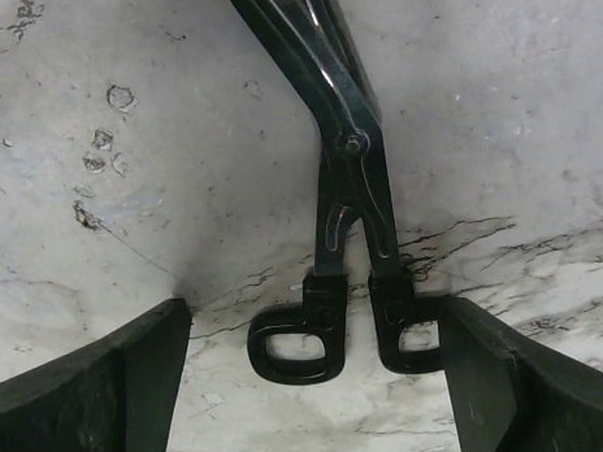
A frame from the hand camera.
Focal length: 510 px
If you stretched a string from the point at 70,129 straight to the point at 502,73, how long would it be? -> Approx. 9.6 cm
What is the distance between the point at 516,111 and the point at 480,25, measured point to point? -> Approx. 2.3 cm
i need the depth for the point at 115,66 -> Approx. 10.9 cm
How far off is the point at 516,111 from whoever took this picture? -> Approx. 11.4 cm
